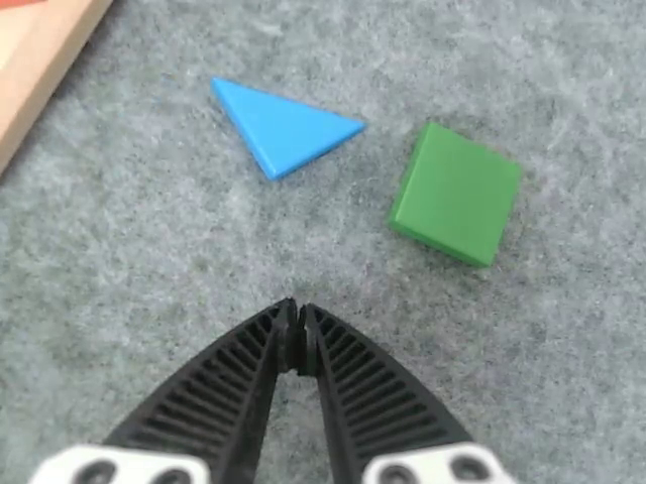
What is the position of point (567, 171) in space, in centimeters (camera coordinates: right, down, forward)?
(8.4, -2.5, 16.3)

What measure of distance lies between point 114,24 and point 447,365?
0.483 ft

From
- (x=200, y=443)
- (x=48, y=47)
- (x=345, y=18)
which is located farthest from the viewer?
(x=345, y=18)

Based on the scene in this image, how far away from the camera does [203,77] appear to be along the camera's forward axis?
14.1 centimetres

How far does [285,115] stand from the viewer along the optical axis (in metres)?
0.136

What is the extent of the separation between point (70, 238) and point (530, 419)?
0.152 metres

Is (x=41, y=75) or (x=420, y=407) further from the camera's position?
(x=41, y=75)

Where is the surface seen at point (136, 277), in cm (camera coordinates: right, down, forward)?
(-5.6, 1.0, 13.1)

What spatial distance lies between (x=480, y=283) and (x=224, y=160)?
0.092 metres

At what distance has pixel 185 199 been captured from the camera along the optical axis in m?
0.136

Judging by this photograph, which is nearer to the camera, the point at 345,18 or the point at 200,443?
the point at 200,443

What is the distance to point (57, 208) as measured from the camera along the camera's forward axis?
129 mm

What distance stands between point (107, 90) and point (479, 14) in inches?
5.04

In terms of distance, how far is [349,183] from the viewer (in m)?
0.147

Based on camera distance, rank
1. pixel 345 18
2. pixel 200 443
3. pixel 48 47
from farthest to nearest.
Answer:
pixel 345 18 → pixel 48 47 → pixel 200 443

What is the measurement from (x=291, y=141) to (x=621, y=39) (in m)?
0.138

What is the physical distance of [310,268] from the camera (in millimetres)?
141

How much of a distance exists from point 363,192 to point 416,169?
0.059 feet

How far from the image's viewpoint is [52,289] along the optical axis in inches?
4.96

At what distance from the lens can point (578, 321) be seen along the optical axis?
157 millimetres

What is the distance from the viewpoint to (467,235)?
0.142 metres

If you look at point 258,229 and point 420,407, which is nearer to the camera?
point 420,407

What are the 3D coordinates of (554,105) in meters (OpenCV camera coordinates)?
(0.080, -0.050, 0.165)
